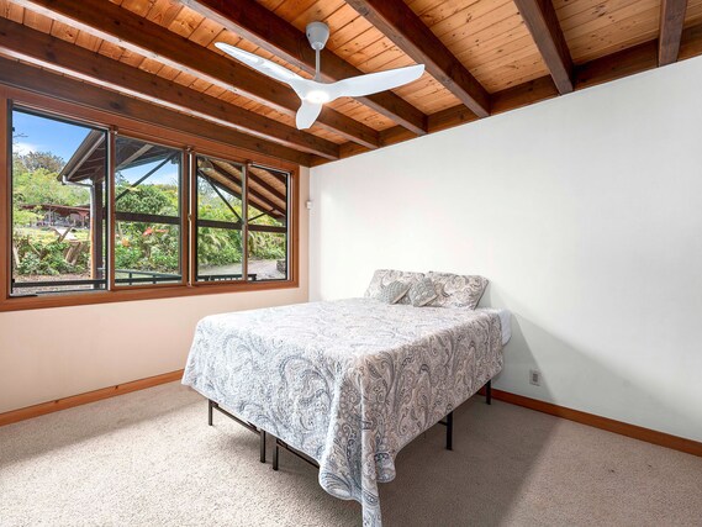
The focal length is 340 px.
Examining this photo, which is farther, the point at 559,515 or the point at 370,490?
the point at 559,515

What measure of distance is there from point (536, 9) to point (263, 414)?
2.63 m

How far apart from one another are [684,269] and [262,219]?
3.93 metres

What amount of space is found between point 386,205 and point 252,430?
267 cm

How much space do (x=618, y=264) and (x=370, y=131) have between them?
2630 mm

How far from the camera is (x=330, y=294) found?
4.59 meters

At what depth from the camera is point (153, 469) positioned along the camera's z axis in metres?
1.97

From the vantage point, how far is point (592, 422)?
106 inches

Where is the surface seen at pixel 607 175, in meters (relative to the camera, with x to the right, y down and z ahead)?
(1.90, -0.65, 2.65)

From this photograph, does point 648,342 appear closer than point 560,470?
No

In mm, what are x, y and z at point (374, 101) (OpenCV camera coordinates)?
(187, -1348, 2881)

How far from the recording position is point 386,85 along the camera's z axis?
6.71ft

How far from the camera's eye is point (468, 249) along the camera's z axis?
337cm

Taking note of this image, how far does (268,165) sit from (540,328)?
3446 mm

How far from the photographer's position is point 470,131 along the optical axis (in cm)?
334

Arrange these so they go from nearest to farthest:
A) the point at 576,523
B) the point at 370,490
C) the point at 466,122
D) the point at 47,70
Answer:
the point at 370,490
the point at 576,523
the point at 47,70
the point at 466,122

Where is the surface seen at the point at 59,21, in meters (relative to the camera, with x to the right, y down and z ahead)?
(-1.66, -1.38, 1.89)

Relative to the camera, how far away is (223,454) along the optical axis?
2148 mm

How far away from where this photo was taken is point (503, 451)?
2.30 meters

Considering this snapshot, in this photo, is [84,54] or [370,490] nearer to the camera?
[370,490]

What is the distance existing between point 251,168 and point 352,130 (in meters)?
1.39

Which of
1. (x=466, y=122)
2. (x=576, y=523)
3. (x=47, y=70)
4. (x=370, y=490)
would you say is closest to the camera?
(x=370, y=490)

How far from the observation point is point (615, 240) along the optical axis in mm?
2618
